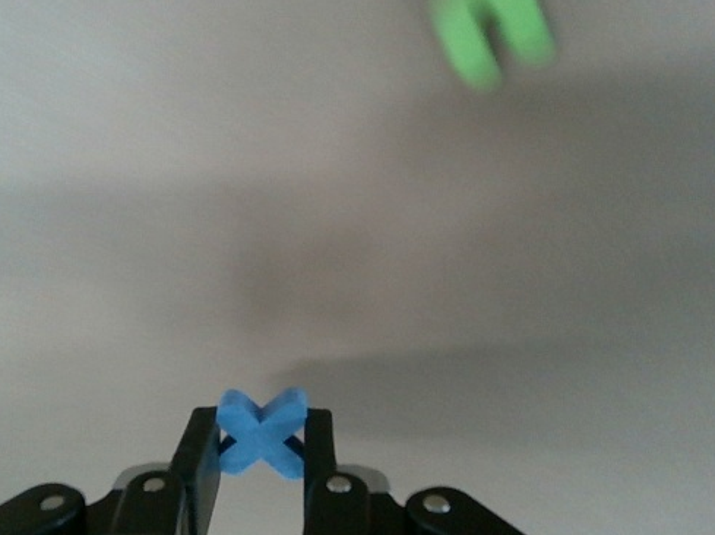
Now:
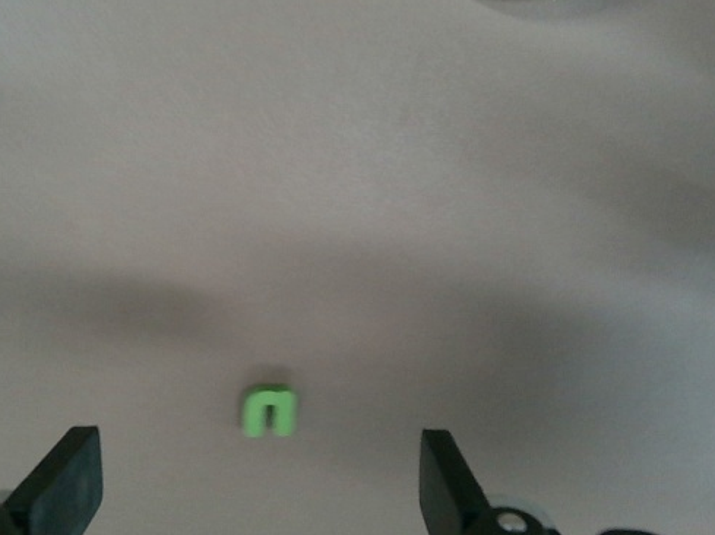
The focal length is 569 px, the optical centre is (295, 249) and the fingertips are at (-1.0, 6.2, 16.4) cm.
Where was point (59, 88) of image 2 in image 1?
out of view
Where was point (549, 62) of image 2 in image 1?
out of view
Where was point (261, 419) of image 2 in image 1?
[478, 28]
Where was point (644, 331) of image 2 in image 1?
out of view
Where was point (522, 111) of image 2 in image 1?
out of view
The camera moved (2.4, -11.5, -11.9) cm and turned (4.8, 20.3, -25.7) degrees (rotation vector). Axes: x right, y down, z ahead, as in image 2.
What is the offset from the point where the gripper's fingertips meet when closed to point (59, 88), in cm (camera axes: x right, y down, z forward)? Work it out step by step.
Same point in image 1: out of view, so can't triangulate
Depth by eye: about 23.4 cm
Right of the camera = (x - centre x) * depth / focal length = (59 - 295) * 23.4 / 569 = -9.7 cm
Down from the camera = (y - centre y) * depth / focal length = (88 - 249) * 23.4 / 569 = -6.6 cm
Offset = (right, down, depth) - fingertips = (-9.7, -6.6, 23.4) - (-1.0, 6.2, 16.4) = (-8.7, -12.8, 7.0) cm
Would closing now pinch that exact spot? no
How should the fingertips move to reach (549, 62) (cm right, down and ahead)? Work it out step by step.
Same point in image 1: out of view, so can't triangulate
Depth by eye: about 27.0 cm
Right of the camera = (x - centre x) * depth / focal length = (549 - 295) * 27.0 / 569 = 12.1 cm
Down from the camera = (y - centre y) * depth / focal length = (62 - 249) * 27.0 / 569 = -8.9 cm
Offset = (right, down, depth) - fingertips = (12.1, -8.9, 27.0) - (-1.0, 6.2, 16.4) = (13.1, -15.1, 10.6) cm
Would closing now pinch that exact spot? no
